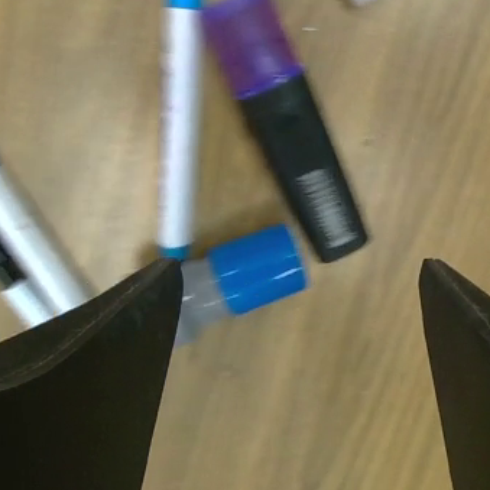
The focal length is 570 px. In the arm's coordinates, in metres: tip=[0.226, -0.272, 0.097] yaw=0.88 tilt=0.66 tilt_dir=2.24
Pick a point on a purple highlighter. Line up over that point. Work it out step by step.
Purple highlighter: pixel (266, 77)
Spot straight below the gripper: (275, 200)
Gap right in the image ~ -0.004 m
Gap up in the image ~ 0.049 m
Image right, in the arm's axes = (cos(yaw), sin(yaw)) = (cos(0.88), sin(0.88)) = (0.637, 0.771)
Image up, in the arm's axes = (-sin(yaw), cos(yaw)) = (-0.771, 0.637)
Move = gap right * image right + gap up * image up = -0.004 * (0.637, 0.771) + 0.049 * (-0.771, 0.637) = (-0.040, 0.028) m
Target = tip + move = (0.226, -0.272) + (-0.040, 0.028) = (0.186, -0.244) m
Distance to move = sqrt((-0.040)**2 + 0.028**2) = 0.049 m
Lined up before the move (within 0.02 m)? 0.049 >= 0.02, so no
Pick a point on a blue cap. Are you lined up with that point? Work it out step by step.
Blue cap: pixel (256, 268)
Spot straight below the gripper: (275, 200)
Gap right in the image ~ -0.010 m
Gap up in the image ~ -0.020 m
Image right, in the arm's axes = (cos(yaw), sin(yaw)) = (cos(0.88), sin(0.88)) = (0.637, 0.771)
Image up, in the arm's axes = (-sin(yaw), cos(yaw)) = (-0.771, 0.637)
Move = gap right * image right + gap up * image up = -0.010 * (0.637, 0.771) + (-0.020) * (-0.771, 0.637) = (0.009, -0.020) m
Target = tip + move = (0.226, -0.272) + (0.009, -0.020) = (0.235, -0.292) m
Distance to move = sqrt(0.009**2 + (-0.020)**2) = 0.022 m
Lined up (within 0.02 m)? 0.022 >= 0.02, so no
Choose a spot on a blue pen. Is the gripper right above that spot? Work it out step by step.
Blue pen: pixel (182, 39)
Spot straight below the gripper: (275, 200)
Gap right in the image ~ -0.032 m
Gap up in the image ~ 0.062 m
Image right, in the arm's axes = (cos(yaw), sin(yaw)) = (cos(0.88), sin(0.88)) = (0.637, 0.771)
Image up, in the arm's axes = (-sin(yaw), cos(yaw)) = (-0.771, 0.637)
Move = gap right * image right + gap up * image up = -0.032 * (0.637, 0.771) + 0.062 * (-0.771, 0.637) = (-0.068, 0.015) m
Target = tip + move = (0.226, -0.272) + (-0.068, 0.015) = (0.158, -0.257) m
Distance to move = sqrt((-0.068)**2 + 0.015**2) = 0.070 m
Lined up (within 0.02 m)? 0.070 >= 0.02, so no
